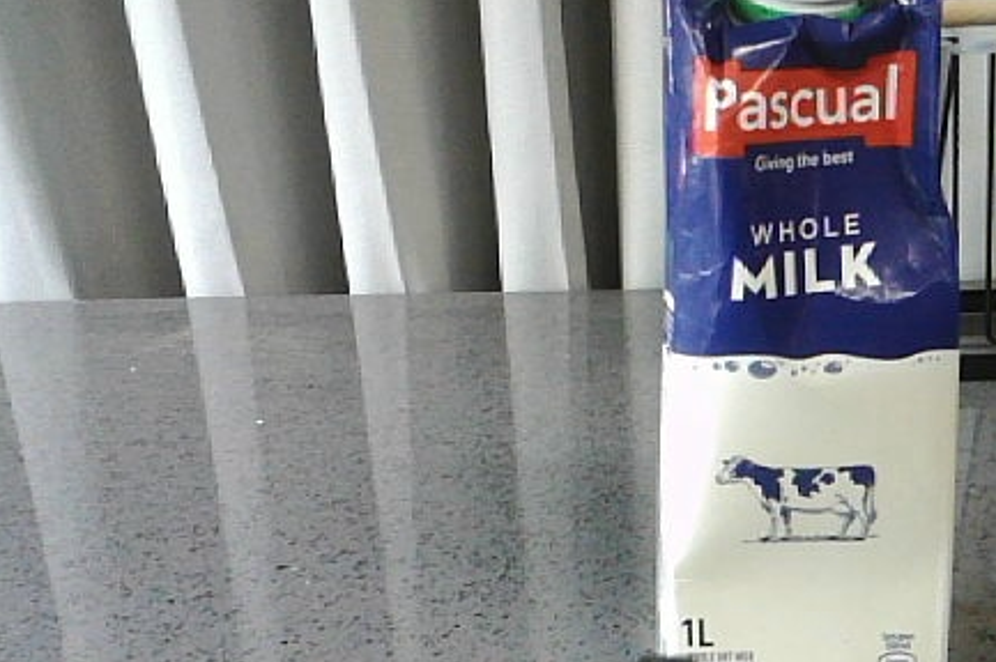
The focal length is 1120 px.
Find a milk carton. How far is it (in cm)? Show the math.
Position in the image: (810, 272)
Edge pixels: (669, 335), (956, 338)
Span in the image = √((956 - 669)² + (338 - 335)²) = 287 px
Actual span ≈ 6.6 cm
Distance from the camera = focal length × actual span / span in the image = 1120 × 6.6 / 287 = 25.8 cm
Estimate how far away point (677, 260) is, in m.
0.259
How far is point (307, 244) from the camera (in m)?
0.802
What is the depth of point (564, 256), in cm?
75.9
